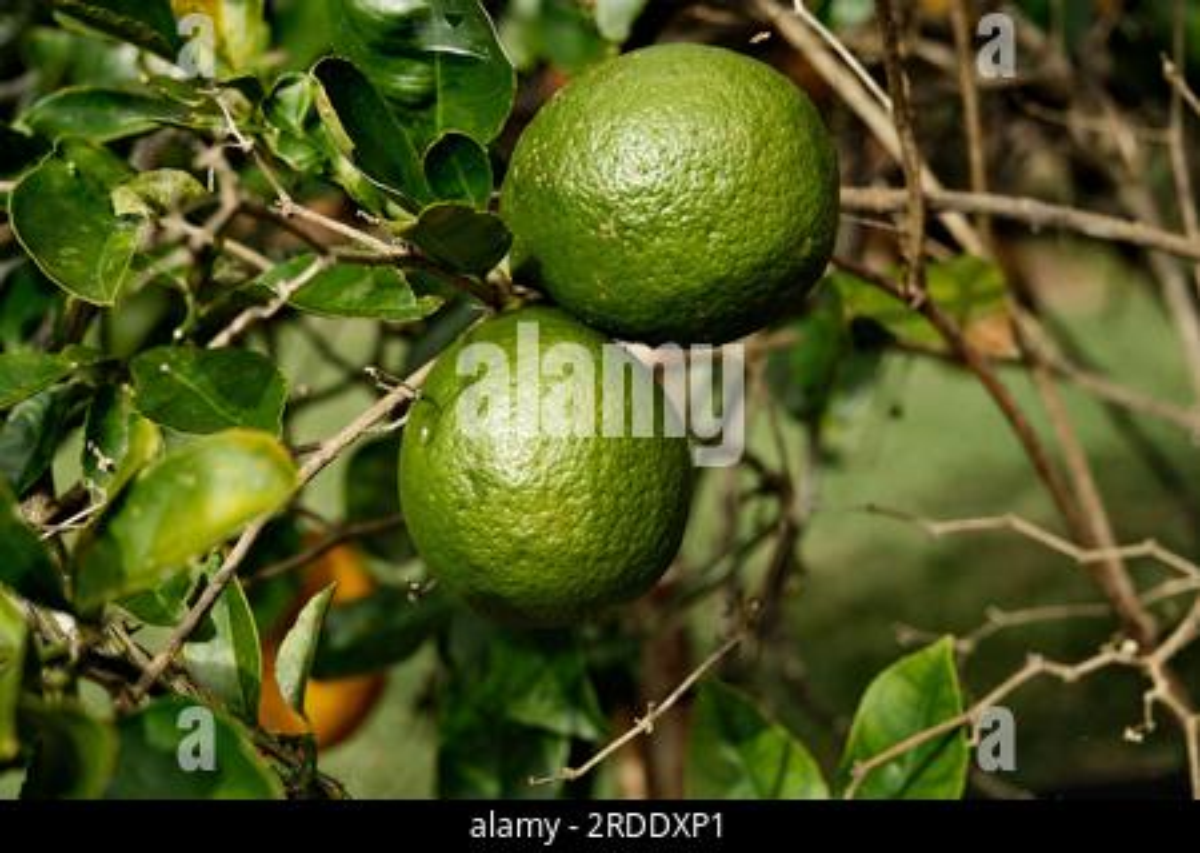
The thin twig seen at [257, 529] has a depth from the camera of 53.0 centimeters.
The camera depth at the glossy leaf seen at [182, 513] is 48.6 centimeters.
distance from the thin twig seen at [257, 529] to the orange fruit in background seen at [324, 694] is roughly 30.2 centimeters
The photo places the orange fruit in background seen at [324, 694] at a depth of 82.4 centimeters.
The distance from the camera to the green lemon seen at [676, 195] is 55.0 centimeters.
